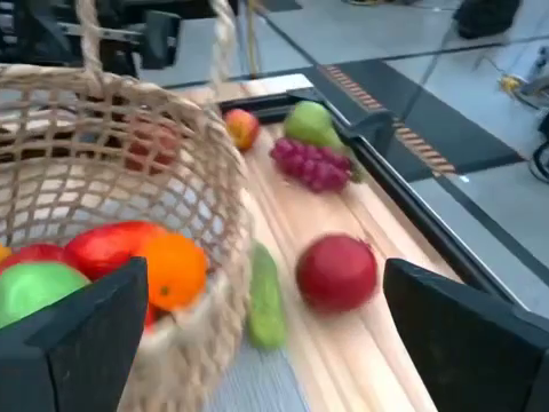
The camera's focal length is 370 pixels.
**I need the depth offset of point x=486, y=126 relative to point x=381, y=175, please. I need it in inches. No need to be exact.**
Point x=486, y=126 is 71 inches farther back.

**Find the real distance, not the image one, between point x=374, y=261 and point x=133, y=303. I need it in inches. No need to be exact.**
Just about 12 inches.

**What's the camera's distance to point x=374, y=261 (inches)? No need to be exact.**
Approximately 15 inches.

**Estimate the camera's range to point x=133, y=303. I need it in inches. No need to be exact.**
About 3 inches from the camera.

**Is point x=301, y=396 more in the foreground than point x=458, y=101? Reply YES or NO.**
YES

